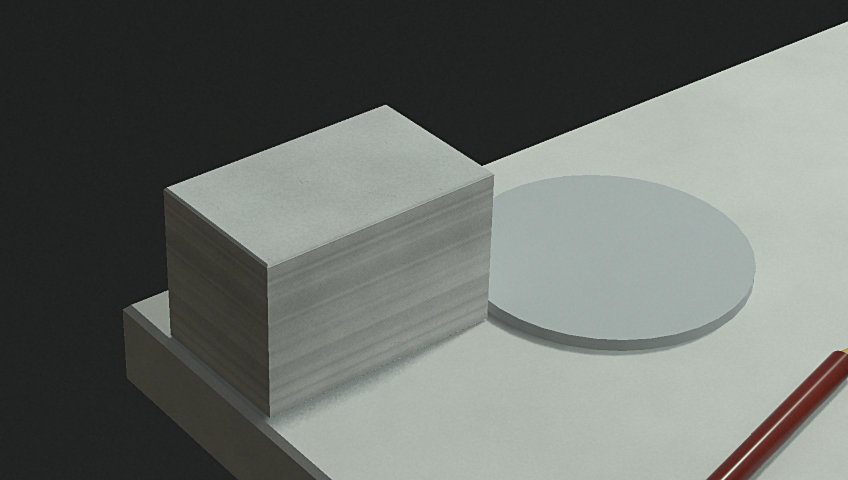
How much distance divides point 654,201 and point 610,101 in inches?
70.19

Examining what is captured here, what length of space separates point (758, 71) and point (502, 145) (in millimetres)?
1601

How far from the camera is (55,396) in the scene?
1997 millimetres

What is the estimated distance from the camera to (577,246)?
2.250 ft

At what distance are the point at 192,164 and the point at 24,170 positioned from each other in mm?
179

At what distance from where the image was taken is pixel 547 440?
61.0cm

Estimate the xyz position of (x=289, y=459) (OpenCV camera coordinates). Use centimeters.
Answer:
(-3.7, 6.1, 60.5)

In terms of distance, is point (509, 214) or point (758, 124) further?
point (758, 124)

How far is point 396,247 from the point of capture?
2.022ft

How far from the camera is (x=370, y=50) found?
2.569 metres

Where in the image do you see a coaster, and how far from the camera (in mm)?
(615, 263), 678 mm

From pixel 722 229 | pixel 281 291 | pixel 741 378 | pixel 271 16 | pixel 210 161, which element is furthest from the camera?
pixel 271 16

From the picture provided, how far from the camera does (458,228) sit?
63.0 cm

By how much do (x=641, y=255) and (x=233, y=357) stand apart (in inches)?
5.54

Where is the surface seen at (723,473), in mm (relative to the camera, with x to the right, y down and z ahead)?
(81, 63, 586)

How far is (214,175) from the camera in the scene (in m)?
0.624

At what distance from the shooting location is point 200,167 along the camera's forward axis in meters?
2.339
